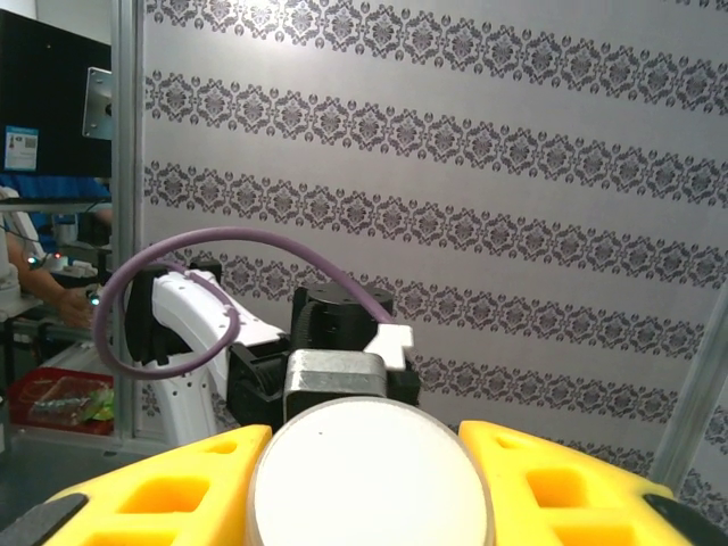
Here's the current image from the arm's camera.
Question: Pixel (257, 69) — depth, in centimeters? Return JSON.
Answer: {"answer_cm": 66.3}

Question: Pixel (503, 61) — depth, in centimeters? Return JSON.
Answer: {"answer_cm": 65.7}

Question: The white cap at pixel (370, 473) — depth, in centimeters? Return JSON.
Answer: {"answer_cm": 7.2}

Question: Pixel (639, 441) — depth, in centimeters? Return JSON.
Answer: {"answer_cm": 84.5}

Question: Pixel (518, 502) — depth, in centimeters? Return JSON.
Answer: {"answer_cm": 6.4}

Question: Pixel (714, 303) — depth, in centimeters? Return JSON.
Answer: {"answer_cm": 76.2}

